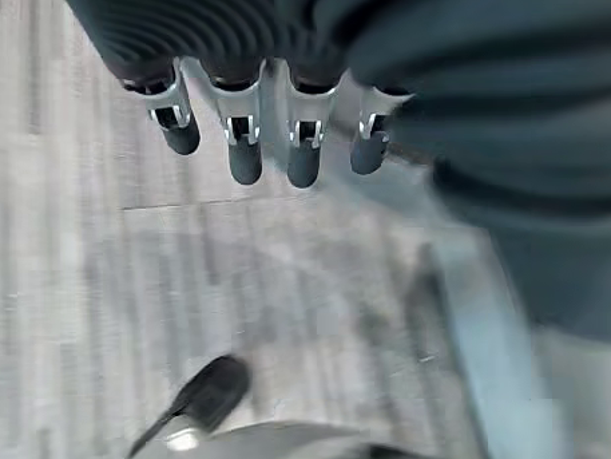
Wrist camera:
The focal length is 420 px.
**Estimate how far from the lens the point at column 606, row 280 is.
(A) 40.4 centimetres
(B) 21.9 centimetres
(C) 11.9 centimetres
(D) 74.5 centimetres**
C

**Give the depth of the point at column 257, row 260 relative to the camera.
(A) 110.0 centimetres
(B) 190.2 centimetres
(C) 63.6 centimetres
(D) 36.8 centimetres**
C

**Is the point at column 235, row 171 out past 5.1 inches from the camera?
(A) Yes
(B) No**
A

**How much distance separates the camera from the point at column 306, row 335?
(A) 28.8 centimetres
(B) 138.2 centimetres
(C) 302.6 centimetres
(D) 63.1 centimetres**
D

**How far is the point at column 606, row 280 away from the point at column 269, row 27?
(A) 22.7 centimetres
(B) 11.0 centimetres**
B

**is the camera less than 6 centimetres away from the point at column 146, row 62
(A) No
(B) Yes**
A

